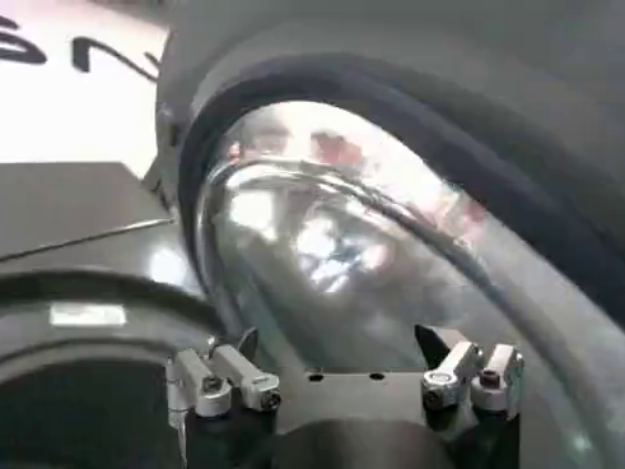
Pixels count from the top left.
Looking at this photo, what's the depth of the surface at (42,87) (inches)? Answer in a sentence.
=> In this image, the depth of the surface at (42,87) is roughly 71.2 inches.
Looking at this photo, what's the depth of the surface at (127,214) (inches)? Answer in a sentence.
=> In this image, the depth of the surface at (127,214) is roughly 22.0 inches.
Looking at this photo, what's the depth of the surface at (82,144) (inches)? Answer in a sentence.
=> In this image, the depth of the surface at (82,144) is roughly 67.9 inches.
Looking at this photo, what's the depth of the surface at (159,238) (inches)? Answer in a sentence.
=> In this image, the depth of the surface at (159,238) is roughly 22.4 inches.
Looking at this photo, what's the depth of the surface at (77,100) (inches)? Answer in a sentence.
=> In this image, the depth of the surface at (77,100) is roughly 74.7 inches.
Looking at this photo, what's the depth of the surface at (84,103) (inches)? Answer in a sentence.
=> In this image, the depth of the surface at (84,103) is roughly 75.1 inches.
